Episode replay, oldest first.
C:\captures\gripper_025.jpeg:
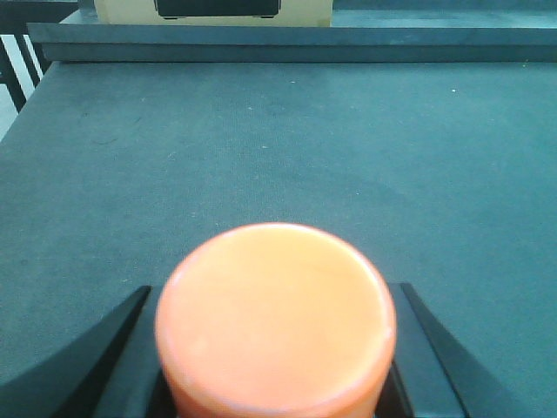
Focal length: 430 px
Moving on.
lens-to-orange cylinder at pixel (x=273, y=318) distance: 0.084 metres
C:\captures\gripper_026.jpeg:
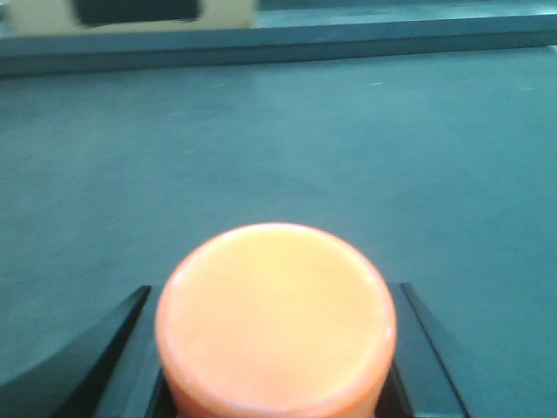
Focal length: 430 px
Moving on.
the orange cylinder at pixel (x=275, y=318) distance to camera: 0.085 metres
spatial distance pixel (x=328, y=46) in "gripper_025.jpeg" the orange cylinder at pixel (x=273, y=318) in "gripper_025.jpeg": 0.840 metres
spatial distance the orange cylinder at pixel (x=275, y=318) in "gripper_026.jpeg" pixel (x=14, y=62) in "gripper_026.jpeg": 0.901 metres
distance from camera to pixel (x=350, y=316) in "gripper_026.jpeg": 0.086 metres
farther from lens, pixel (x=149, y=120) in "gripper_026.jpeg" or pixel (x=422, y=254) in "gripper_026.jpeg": Pixel (x=149, y=120) in "gripper_026.jpeg"
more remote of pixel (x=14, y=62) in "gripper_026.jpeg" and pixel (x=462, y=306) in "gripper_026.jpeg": Pixel (x=14, y=62) in "gripper_026.jpeg"
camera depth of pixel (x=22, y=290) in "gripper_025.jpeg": 0.480 metres
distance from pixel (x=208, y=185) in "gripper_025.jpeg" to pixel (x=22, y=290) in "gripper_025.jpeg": 0.258 metres
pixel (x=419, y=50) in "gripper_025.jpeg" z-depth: 0.876 metres
